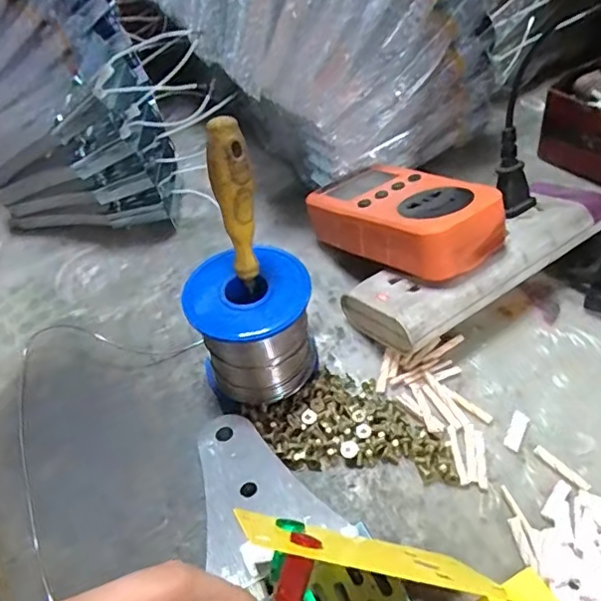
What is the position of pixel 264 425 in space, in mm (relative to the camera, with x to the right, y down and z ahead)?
(-19, 66, 294)

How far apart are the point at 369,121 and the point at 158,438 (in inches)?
9.80

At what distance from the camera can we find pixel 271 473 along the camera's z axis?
0.263m

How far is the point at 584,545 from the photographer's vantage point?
23.9 centimetres

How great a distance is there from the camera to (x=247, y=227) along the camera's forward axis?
0.267 meters

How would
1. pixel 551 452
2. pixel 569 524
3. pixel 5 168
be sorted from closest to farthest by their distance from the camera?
pixel 569 524 < pixel 551 452 < pixel 5 168

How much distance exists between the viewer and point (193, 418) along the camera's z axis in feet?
1.003

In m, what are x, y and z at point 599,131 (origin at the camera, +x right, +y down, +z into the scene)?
(0.213, -0.120, 0.395)

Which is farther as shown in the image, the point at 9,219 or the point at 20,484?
the point at 9,219

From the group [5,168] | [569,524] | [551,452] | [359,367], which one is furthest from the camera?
[5,168]

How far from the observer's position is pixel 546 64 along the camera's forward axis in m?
0.525

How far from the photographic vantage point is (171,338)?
13.60 inches

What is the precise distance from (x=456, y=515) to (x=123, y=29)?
45.1 cm

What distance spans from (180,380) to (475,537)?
17.7cm

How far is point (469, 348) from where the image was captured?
32.3 cm

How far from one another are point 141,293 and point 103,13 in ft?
0.825

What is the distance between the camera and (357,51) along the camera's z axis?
0.353 meters

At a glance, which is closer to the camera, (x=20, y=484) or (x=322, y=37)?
(x=20, y=484)

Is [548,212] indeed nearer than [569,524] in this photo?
No

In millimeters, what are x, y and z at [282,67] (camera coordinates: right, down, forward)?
(-12, -152, 361)

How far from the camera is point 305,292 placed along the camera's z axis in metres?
0.280

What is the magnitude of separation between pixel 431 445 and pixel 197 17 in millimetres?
324

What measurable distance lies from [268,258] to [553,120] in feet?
0.874
